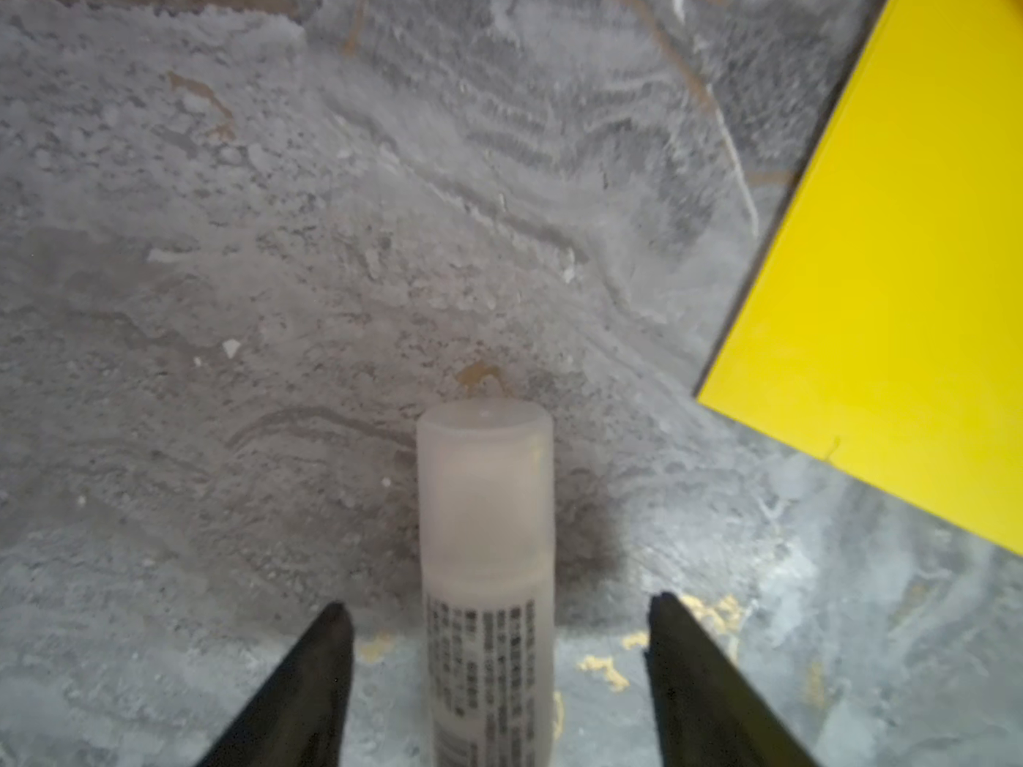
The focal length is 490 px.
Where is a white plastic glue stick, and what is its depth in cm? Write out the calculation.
Pixel: (477, 708)
Edges: (423, 585), (553, 582)
Span in the image = sqrt((553 - 423)**2 + (585 - 582)**2) = 130 px
Real span ~ 2.2 cm
Distance = focal length * real span / span in the image = 490 * 2.2 / 130 = 8.3 cm
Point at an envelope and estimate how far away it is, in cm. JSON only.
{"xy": [969, 342], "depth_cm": 10.3}
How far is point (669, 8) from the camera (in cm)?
9.7
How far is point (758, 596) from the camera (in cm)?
11.0
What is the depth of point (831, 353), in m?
0.103
